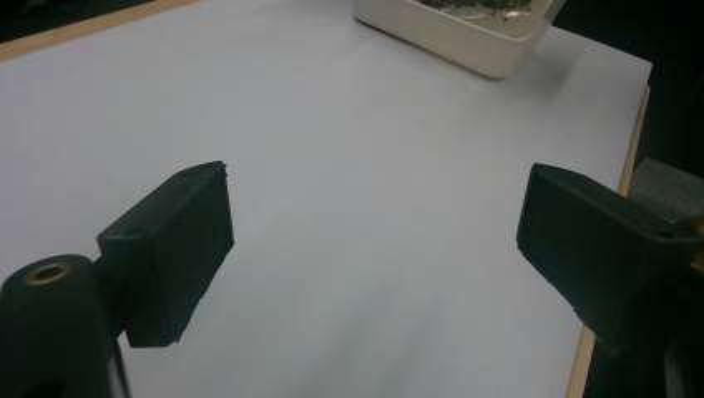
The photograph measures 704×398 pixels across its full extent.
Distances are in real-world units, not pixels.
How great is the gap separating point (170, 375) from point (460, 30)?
15.63 inches

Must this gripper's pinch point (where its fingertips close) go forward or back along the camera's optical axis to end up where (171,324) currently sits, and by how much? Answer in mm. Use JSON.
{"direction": "back", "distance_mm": 36}

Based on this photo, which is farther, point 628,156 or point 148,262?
point 628,156

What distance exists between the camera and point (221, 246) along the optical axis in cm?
9.2

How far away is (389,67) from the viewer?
0.398m

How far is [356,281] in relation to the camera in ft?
0.732

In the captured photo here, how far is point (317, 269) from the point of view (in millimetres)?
225

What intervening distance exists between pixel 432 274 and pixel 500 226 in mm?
73

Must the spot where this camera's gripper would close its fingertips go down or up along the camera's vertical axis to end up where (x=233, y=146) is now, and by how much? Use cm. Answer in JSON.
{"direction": "up", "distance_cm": 3.8}

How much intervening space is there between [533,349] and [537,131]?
0.223 meters

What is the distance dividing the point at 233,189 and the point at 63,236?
0.104m

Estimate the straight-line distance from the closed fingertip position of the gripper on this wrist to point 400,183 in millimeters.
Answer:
178

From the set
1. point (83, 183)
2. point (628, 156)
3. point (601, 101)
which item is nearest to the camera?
point (83, 183)

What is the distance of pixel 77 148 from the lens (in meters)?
0.268

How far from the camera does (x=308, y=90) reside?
351 millimetres

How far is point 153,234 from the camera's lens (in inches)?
2.66

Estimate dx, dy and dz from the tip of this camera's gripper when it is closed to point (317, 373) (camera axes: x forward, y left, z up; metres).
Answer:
(0.078, 0.022, -0.095)

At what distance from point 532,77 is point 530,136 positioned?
0.121m

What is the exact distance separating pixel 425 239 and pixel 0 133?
32.5 centimetres

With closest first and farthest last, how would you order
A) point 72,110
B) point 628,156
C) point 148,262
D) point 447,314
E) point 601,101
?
point 148,262 < point 447,314 < point 72,110 < point 628,156 < point 601,101

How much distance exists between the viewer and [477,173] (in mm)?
301

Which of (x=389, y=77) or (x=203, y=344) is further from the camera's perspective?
(x=389, y=77)

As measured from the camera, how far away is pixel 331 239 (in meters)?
0.241

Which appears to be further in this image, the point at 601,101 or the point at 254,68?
the point at 601,101

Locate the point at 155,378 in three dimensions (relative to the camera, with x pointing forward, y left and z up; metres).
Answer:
(0.175, 0.096, -0.088)

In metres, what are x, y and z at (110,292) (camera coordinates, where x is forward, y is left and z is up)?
(0.066, 0.044, -0.017)

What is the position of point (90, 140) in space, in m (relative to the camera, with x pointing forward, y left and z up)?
(0.275, 0.201, 0.046)
